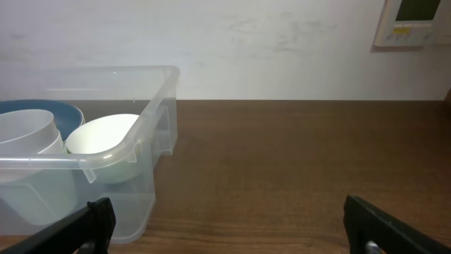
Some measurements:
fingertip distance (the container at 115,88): 40.8 cm
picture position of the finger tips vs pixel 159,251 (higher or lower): higher
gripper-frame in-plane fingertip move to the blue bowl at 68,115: left: 29.7 cm / down: 8.9 cm
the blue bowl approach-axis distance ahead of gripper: 32.5 cm
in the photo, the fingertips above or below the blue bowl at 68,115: below
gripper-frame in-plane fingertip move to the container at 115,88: left: 20.8 cm / down: 4.3 cm
